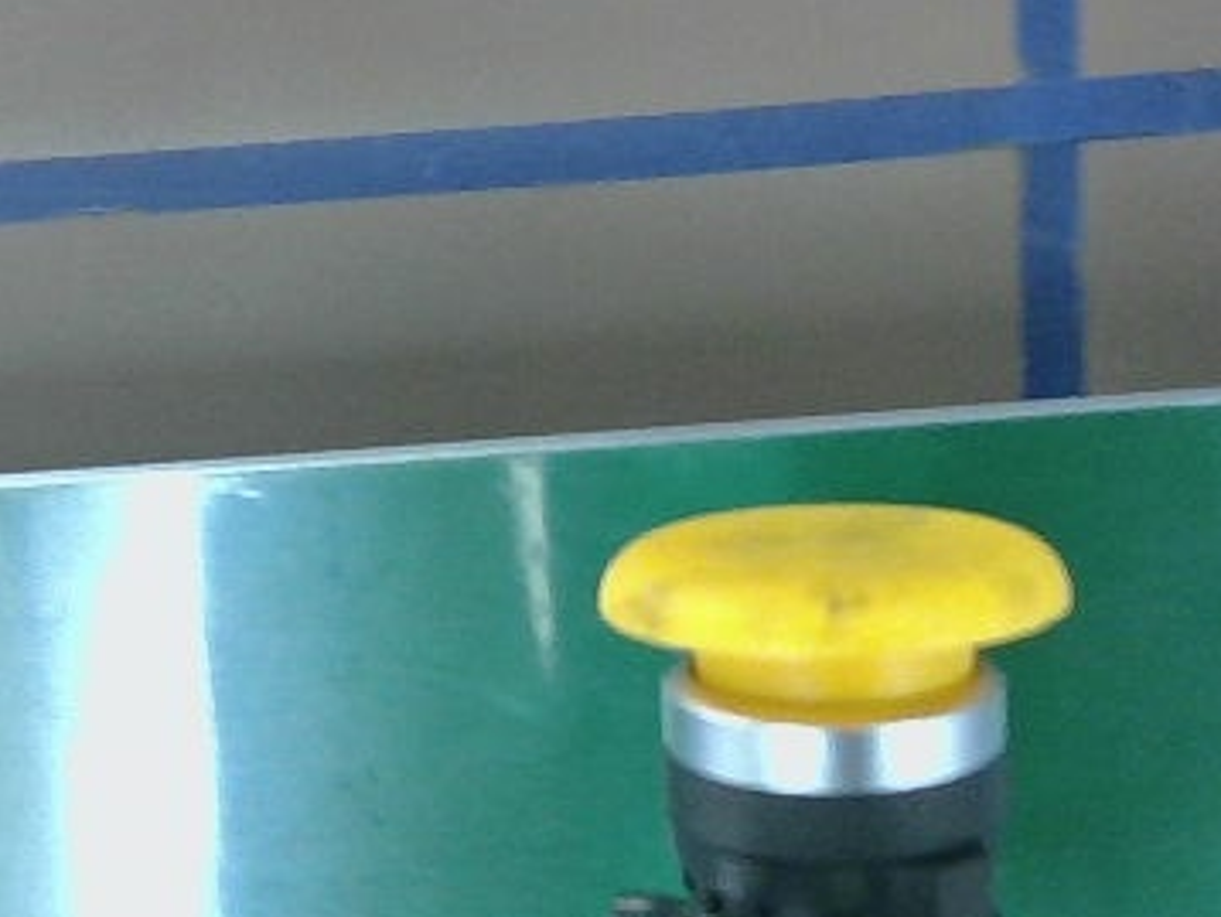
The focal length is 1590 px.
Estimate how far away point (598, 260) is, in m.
0.26
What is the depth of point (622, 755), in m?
0.20
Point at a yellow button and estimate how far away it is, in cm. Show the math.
Position in the image: (861, 608)
Edges: (601, 611), (1065, 611)
Size in the image = 1065 − 601 = 464 px
Actual size ≈ 4.2 cm
Distance from the camera = focal length × actual size / size in the image = 1590 × 4.2 / 464 = 14.4 cm
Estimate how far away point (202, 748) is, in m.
0.20
